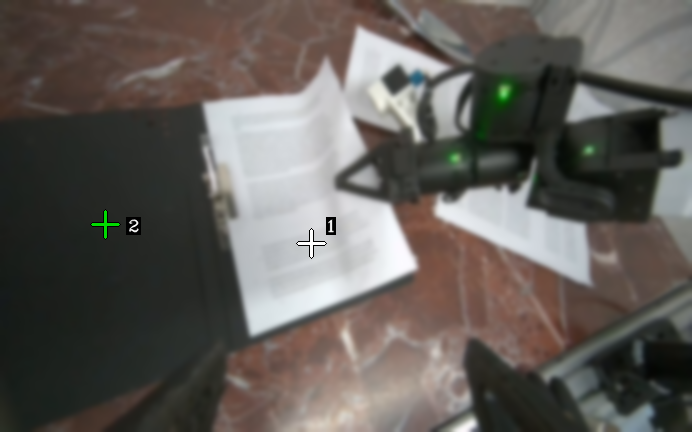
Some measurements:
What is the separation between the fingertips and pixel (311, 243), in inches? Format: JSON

{"answer_in": 8.9}

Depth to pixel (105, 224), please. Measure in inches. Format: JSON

{"answer_in": 10.5}

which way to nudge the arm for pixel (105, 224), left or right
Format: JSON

{"answer": "left"}

